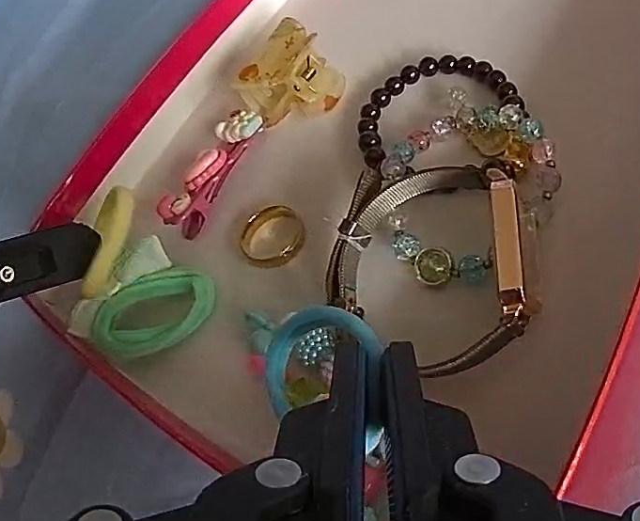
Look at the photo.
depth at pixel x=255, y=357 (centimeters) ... 17.5
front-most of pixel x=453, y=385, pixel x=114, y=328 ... pixel x=453, y=385
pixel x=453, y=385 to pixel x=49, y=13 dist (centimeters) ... 48.9
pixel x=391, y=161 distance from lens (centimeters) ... 18.5
